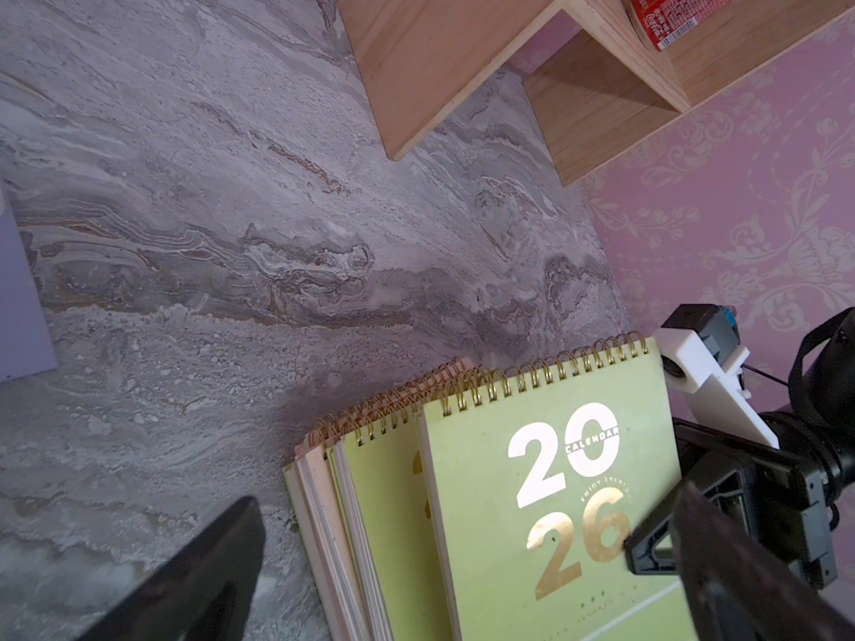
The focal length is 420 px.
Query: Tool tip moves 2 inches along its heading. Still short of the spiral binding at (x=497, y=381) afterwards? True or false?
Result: true
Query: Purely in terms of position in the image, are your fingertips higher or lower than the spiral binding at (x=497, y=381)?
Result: lower
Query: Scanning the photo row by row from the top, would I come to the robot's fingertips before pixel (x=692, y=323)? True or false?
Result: false
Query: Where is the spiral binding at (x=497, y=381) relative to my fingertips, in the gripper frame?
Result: right by 0.013 metres, then down by 0.044 metres, then forward by 0.094 metres
